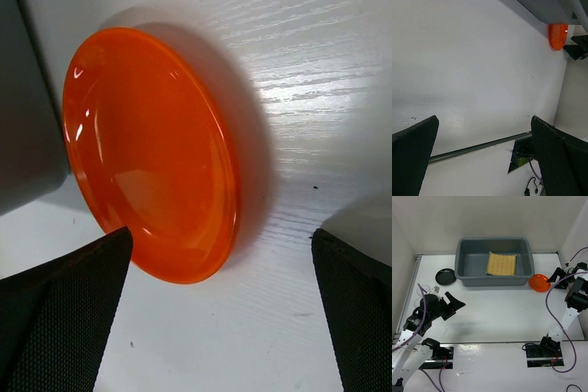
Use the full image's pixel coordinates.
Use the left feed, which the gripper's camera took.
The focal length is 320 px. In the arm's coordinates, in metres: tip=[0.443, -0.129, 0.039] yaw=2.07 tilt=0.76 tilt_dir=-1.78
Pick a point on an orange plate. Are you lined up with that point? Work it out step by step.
Orange plate: at (149, 151)
Where the gripper would land if lowered straight down: (239, 223)
Error right in the image ≈ -0.071 m
Error up in the image ≈ 0.024 m
Image right, in the arm's axes = (cos(yaw), sin(yaw)) = (cos(2.07), sin(2.07)) = (-0.479, 0.878)
Image up, in the arm's axes = (-sin(yaw), cos(yaw)) = (-0.878, -0.479)
Move = error right × image right + error up × image up = -0.071 × (-0.479, 0.878) + 0.024 × (-0.878, -0.479) = (0.013, -0.074) m
New position = tip + move = (0.443, -0.129) + (0.013, -0.074) = (0.456, -0.203) m
Length of the move = √(0.013² + (-0.074)²) = 0.075 m
Lined up (within 0.02 m)? 0.075 ≥ 0.02, so no
